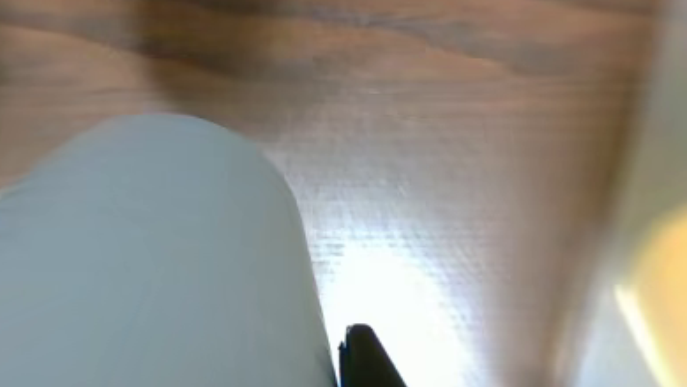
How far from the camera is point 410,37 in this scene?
0.169 metres

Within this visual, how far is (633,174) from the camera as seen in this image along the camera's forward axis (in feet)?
0.619

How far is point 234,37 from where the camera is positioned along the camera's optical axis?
167 mm

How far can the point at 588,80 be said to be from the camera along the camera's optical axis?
0.176 metres

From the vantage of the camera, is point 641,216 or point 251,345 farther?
point 641,216

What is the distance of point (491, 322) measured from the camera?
8.22 inches

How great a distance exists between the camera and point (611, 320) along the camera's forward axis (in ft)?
0.690

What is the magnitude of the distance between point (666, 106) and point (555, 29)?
4.4 cm

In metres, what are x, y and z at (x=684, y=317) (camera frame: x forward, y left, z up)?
(0.210, -0.120, -0.043)

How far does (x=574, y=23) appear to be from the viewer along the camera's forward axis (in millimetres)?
169

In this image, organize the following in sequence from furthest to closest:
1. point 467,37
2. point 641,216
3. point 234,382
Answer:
point 641,216, point 467,37, point 234,382

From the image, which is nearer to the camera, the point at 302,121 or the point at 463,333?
the point at 302,121

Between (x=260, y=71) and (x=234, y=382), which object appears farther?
(x=260, y=71)

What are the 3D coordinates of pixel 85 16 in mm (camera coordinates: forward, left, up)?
(163, 77, 52)

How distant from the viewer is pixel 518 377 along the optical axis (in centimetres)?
21.8

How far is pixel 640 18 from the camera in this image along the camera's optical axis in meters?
0.169

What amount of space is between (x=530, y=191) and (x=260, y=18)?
0.336ft

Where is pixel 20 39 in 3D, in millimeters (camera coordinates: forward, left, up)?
(165, 97, 46)

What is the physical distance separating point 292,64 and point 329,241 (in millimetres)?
60

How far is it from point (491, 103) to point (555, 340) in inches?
3.63

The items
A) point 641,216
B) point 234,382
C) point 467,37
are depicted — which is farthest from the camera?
point 641,216

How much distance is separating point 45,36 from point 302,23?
0.078 metres

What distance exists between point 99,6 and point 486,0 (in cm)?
11.4
